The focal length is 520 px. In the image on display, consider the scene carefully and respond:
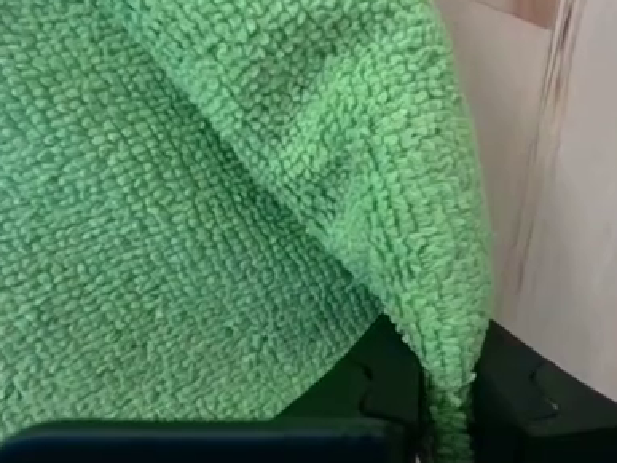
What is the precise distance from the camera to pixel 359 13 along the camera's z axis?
0.266ft

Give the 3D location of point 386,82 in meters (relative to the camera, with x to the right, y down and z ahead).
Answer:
(0.012, -0.023, 0.080)

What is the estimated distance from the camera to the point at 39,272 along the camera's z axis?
0.10m

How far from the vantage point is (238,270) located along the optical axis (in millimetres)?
105

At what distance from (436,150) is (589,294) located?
0.05 m

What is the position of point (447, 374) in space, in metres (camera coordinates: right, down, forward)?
(0.020, 0.021, 0.074)

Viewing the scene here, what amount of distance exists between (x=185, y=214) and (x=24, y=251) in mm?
29

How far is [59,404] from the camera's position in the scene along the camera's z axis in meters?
0.11

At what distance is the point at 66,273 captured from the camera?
0.341 ft

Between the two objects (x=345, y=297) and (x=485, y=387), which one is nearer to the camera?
(x=485, y=387)

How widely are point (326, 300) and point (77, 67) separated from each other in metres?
0.06

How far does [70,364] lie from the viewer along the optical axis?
0.11 metres

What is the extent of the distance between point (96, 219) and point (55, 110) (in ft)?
0.07

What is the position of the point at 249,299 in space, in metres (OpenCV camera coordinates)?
(-0.011, 0.013, 0.106)

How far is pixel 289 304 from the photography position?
10.6 cm

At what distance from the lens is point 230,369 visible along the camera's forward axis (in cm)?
10.8

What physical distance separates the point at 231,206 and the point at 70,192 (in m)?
0.03

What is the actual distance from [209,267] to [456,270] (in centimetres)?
5.0

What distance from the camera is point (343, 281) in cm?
10.6
